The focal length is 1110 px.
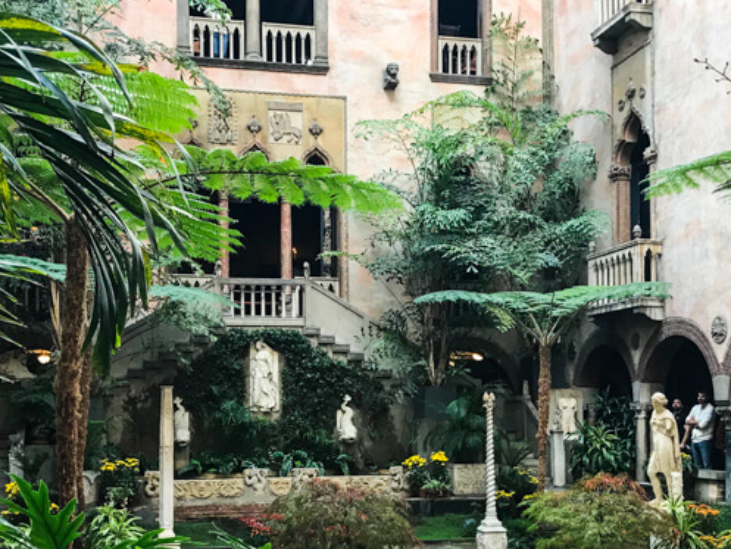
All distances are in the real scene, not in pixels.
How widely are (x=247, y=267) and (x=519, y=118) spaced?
27.6ft

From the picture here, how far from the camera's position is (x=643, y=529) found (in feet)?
31.9

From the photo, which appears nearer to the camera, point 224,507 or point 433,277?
point 224,507

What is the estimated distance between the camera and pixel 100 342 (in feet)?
12.3

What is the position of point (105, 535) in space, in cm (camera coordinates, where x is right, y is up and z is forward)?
(-219, -219, 927)

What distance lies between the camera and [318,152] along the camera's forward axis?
21.9m

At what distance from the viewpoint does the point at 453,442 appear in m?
19.0

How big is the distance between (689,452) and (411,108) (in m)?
9.00

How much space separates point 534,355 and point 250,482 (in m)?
6.65

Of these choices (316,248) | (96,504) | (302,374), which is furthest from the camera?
(316,248)

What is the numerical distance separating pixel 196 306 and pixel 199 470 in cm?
280

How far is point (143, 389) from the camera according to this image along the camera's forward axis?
19.9 metres

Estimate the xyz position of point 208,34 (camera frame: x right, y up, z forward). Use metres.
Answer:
(-3.09, 4.71, 21.73)

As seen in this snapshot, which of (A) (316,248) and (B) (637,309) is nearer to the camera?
(B) (637,309)

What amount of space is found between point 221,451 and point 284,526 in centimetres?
1123

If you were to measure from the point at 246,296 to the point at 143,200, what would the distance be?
19163 millimetres

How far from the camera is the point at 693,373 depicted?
20.1 meters

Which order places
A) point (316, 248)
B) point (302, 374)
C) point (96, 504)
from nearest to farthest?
point (96, 504) → point (302, 374) → point (316, 248)

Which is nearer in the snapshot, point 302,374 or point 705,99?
point 705,99

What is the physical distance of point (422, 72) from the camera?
2263 cm

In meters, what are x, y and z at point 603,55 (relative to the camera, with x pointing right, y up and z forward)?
(4.40, 4.05, 20.52)

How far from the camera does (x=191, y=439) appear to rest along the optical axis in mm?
20155

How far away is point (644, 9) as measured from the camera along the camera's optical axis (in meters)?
18.8
